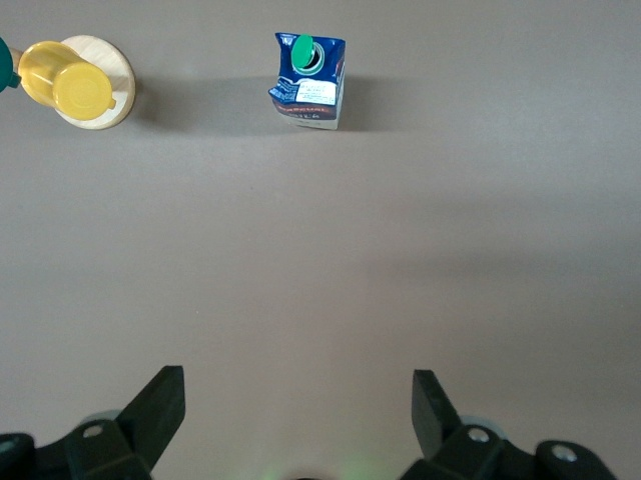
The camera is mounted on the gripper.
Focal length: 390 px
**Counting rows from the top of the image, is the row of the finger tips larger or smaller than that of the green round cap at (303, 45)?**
larger

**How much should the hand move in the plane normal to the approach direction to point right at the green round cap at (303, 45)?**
left by 0.9 centimeters; up by 23.5 centimeters

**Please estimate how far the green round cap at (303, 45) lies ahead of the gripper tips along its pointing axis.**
22.9 centimeters

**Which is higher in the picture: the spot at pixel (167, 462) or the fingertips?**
the fingertips

